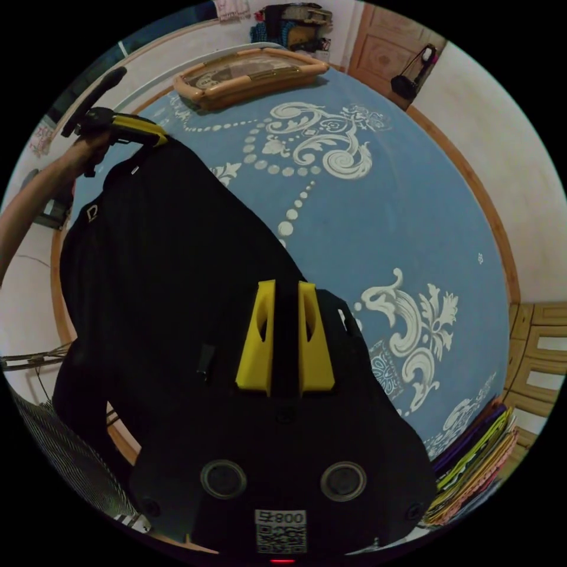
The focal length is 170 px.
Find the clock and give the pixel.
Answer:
(248, 71)

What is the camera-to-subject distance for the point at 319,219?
22.2 cm

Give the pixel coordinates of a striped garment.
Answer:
(65, 460)

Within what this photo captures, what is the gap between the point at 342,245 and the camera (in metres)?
0.22

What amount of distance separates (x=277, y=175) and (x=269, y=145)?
0.254 ft

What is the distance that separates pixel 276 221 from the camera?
225 mm

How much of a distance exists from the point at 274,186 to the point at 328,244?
0.12 m

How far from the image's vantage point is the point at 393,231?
8.43 inches

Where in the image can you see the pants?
(171, 254)

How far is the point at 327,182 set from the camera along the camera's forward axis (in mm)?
224

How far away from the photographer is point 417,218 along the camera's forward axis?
0.21m

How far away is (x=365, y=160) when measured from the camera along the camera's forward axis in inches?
8.73

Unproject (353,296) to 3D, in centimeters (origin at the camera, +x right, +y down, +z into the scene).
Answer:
(9.7, 1.1, 21.3)

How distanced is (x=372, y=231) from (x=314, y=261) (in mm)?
102

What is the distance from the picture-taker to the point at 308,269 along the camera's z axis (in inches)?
8.52

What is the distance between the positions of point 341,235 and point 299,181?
4.28 inches

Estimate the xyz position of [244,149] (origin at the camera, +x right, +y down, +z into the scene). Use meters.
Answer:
(-0.069, -0.251, 0.235)
